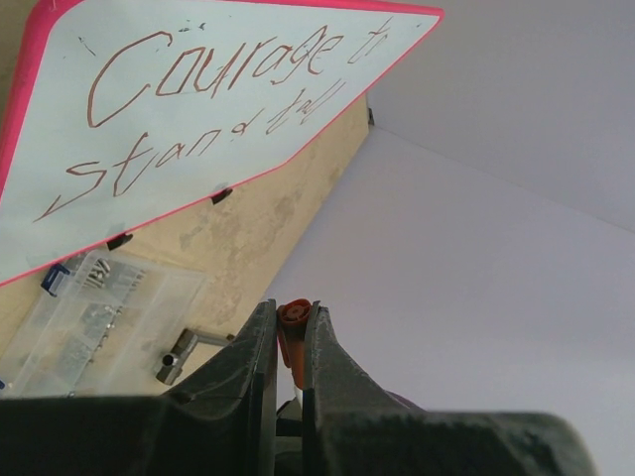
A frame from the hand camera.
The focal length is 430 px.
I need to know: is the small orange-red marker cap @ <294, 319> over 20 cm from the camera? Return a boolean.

false

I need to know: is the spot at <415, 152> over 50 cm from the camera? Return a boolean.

true

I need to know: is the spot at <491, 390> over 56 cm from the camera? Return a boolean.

true

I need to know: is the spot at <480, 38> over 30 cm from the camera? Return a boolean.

true

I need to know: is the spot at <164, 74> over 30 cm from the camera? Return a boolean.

false

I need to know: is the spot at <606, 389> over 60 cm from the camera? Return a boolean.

true

